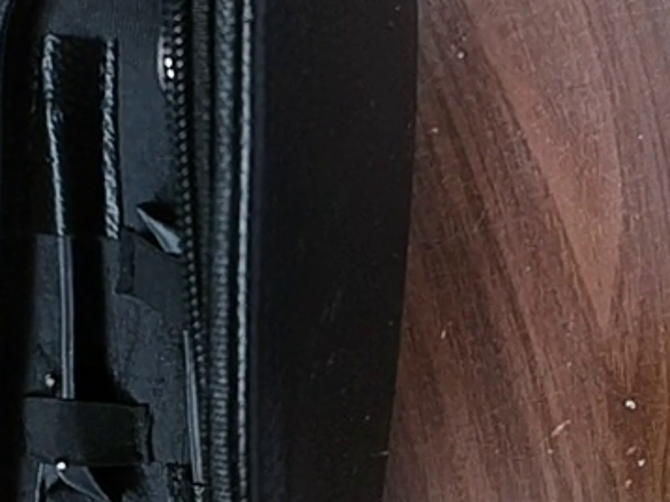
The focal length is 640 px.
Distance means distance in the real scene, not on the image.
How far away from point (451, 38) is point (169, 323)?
11.1cm

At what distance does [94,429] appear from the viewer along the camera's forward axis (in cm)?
15.8

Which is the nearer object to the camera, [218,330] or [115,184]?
[218,330]

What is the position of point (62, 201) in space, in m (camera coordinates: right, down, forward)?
(-0.073, -0.013, 0.159)

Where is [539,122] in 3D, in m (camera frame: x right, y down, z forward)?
(0.060, -0.036, 0.175)

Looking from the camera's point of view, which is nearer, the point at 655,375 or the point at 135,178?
the point at 135,178

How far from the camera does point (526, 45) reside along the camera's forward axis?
0.17 metres

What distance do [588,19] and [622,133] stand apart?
3.5 cm

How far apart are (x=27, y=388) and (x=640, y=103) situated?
7.84 inches

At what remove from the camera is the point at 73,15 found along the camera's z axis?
0.16m

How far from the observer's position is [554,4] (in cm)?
17.2

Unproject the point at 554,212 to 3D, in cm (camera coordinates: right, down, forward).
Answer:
(6.4, -1.1, 17.7)

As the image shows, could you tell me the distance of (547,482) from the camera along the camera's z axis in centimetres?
18.4

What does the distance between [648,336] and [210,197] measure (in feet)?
0.52

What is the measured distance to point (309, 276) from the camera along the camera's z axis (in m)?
0.10

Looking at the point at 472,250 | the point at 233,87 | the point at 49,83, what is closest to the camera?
the point at 233,87

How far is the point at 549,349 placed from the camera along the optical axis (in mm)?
180

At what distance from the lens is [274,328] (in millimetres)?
83

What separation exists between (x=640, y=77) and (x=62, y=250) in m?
0.18

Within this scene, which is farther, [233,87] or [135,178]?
[135,178]

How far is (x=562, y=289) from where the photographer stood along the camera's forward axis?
17.9cm

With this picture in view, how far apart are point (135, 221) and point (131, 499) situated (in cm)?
8.0

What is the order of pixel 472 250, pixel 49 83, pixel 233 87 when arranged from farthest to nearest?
pixel 472 250
pixel 49 83
pixel 233 87
